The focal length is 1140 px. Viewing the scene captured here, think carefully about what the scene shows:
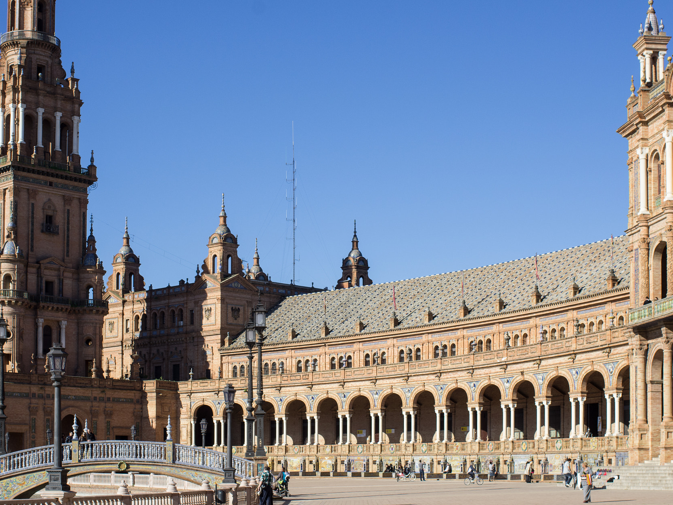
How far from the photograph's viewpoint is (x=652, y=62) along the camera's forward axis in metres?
58.5

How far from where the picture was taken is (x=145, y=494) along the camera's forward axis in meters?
35.6

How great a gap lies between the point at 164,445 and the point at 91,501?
66.7 feet

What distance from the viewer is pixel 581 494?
46.3 metres

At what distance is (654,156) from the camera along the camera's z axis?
183 feet

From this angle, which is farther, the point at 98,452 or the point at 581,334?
the point at 581,334

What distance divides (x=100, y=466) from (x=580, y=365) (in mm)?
30915

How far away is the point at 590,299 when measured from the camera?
75.4 metres

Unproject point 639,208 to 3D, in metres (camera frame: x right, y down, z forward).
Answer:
(14.97, -2.19, 56.53)

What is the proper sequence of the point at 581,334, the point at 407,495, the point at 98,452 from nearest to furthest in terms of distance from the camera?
the point at 407,495 < the point at 98,452 < the point at 581,334

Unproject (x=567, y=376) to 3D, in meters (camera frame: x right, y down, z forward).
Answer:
(14.50, 7.80, 71.84)

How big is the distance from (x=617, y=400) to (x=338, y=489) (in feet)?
64.7

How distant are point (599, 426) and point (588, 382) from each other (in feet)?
9.25

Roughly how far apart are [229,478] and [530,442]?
31447 mm

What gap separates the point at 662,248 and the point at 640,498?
16525 millimetres

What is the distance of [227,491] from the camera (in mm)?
40169

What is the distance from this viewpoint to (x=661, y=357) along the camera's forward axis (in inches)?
2114

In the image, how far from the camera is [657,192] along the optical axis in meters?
55.3

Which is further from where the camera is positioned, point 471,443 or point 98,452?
point 471,443

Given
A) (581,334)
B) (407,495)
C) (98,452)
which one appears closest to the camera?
(407,495)

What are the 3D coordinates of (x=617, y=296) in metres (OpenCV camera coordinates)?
(17.83, 2.80, 72.63)

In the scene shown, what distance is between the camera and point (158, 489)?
55.9 m

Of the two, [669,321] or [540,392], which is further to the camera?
[540,392]
